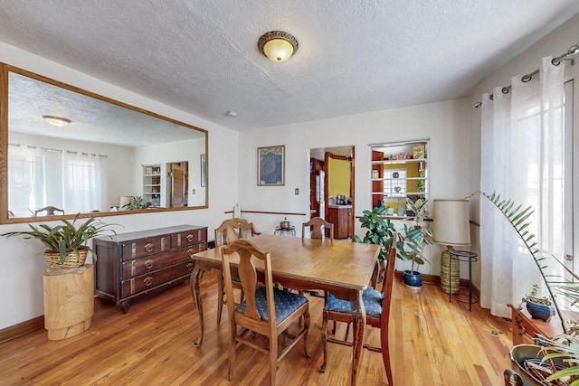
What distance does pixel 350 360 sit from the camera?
1.70 metres

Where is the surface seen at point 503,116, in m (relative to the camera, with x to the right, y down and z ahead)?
(2.12, -0.76, 2.22)

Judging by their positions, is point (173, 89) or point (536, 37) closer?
point (536, 37)

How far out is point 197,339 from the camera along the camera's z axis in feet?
6.30

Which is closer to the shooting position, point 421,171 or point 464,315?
point 464,315

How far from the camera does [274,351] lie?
54.6 inches

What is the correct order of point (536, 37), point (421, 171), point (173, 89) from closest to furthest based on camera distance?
point (536, 37)
point (173, 89)
point (421, 171)

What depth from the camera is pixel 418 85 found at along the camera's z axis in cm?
269

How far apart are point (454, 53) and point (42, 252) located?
4345 millimetres

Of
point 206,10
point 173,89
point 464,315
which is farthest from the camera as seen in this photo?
point 173,89

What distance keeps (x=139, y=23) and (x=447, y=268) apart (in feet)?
13.2

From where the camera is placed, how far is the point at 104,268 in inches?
94.6

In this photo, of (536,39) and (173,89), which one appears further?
(173,89)

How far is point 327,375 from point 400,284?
2086mm

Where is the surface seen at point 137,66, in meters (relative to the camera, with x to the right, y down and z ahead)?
(-1.52, -1.27, 2.25)

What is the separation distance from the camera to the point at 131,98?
2.83 m

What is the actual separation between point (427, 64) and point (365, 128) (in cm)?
144

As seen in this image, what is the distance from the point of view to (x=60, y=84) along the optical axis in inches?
87.7

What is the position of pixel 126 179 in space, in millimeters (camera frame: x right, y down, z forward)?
(-2040, -170, 2793)

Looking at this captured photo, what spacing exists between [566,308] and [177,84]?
3985 mm

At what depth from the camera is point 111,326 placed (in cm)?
213

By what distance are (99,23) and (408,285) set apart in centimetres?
419

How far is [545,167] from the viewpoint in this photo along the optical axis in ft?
5.56
